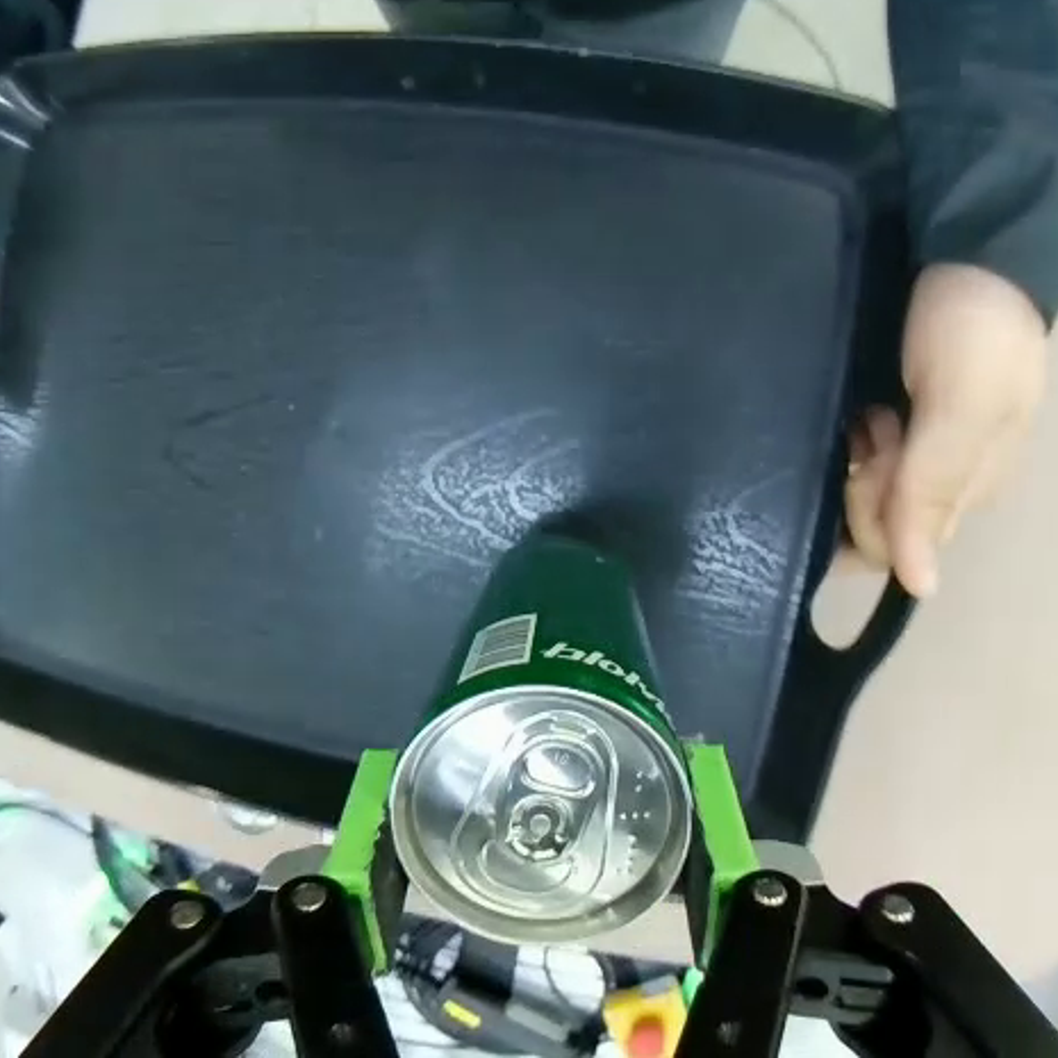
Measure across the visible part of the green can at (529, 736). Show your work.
Physical span ≈ 4.2 cm
Opposite edges: (439, 691), (691, 817)
Span in the image = sqrt((691 - 439)^2 + (817 - 691)^2) = 282 px
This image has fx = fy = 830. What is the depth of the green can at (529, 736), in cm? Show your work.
Distance from the camera = focal length * physical span / span in the image = 830 * 4.2 / 282 = 12.4 cm
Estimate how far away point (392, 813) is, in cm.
11.4
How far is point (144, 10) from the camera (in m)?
1.282
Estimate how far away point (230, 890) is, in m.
0.755
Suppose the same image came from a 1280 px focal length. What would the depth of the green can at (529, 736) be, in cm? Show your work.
Distance from the camera = focal length * physical span / span in the image = 1280 * 4.2 / 282 = 19.1 cm
